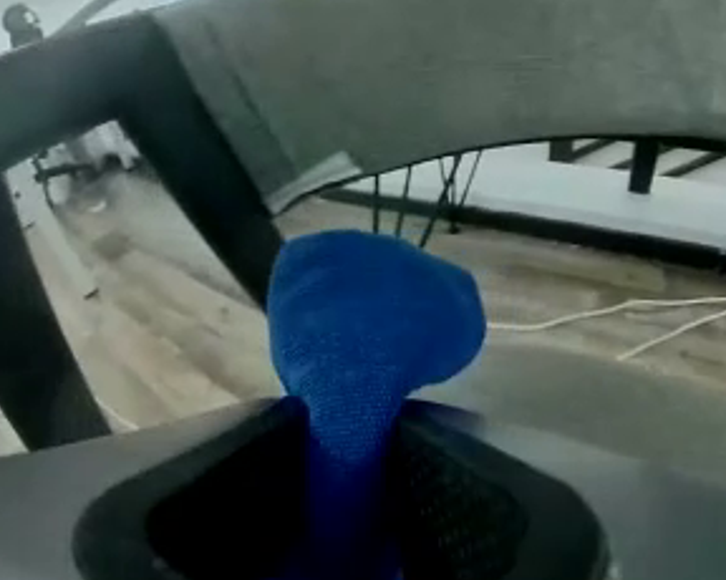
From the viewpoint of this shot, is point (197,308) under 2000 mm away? yep
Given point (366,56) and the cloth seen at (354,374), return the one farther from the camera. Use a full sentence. Ranking point (366,56) and the cloth seen at (354,374) by depth, the farther comes out as point (366,56).
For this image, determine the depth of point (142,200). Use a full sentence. By my estimate, point (142,200) is 1578 mm from the camera.
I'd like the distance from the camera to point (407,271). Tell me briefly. From the lens, point (407,271) is about 116 mm away.
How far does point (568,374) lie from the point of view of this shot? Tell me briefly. Point (568,374) sits 190 mm from the camera.
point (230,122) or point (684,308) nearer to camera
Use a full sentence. In the depth comparison of point (230,122) and point (684,308), the closer one is point (230,122).
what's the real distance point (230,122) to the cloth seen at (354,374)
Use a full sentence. The estimated distance from the cloth seen at (354,374) to point (230,122) is 122 mm.
